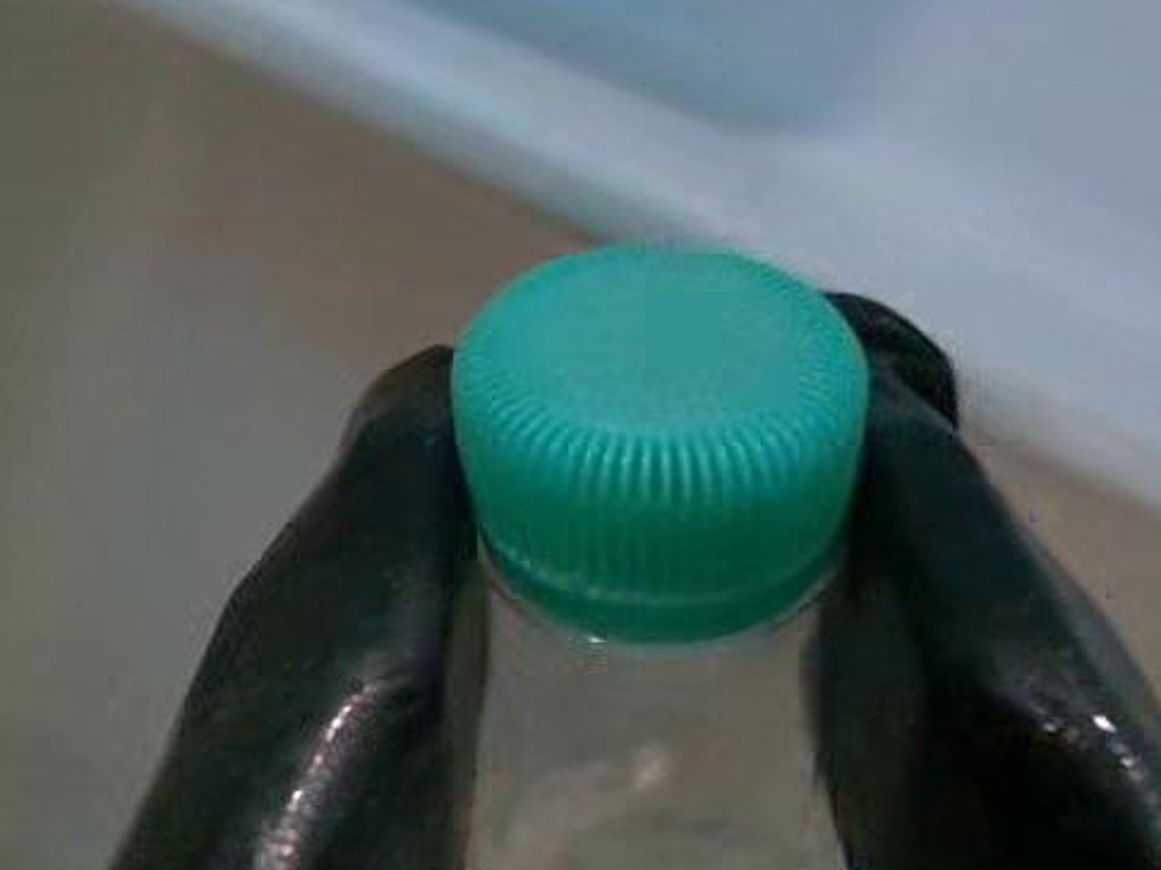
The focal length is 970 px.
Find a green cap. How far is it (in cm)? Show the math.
Position in the image: (660, 403)
Edges: (459, 444), (859, 444)
Span in the image = 859 - 459 = 400 px
Actual span: about 2.8 cm
Distance = focal length * actual span / span in the image = 970 * 2.8 / 400 = 6.8 cm
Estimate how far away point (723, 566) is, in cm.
6.6
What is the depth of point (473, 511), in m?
0.069
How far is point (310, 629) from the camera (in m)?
0.060
